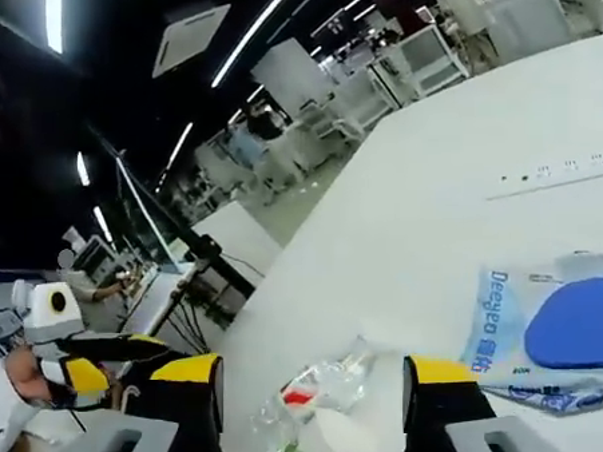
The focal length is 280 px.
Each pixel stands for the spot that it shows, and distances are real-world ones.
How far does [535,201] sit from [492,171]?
10.7 cm

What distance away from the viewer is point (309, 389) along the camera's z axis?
0.717 feet

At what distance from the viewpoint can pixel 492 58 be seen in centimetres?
167.1

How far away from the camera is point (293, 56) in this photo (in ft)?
15.945

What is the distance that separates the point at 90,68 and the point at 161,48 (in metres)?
0.799

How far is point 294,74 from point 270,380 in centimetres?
559.0

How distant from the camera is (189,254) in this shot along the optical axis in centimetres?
64.6

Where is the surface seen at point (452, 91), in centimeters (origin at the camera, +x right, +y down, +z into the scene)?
(45.6, -41.2, 70.0)

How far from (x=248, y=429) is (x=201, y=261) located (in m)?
0.402

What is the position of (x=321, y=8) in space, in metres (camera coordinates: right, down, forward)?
(0.365, -4.258, 4.314)

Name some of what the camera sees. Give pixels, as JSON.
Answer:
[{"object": "pouch", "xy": [586, 328]}]

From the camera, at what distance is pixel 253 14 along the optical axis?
3357 millimetres

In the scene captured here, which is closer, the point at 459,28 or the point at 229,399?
the point at 229,399

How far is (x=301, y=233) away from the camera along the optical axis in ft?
2.180

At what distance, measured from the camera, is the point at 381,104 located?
2.747 metres

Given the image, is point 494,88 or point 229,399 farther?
point 494,88

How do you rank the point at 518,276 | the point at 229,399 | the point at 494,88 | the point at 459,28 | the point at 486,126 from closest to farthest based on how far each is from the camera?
the point at 518,276
the point at 229,399
the point at 486,126
the point at 494,88
the point at 459,28

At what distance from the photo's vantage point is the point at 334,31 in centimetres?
281.7
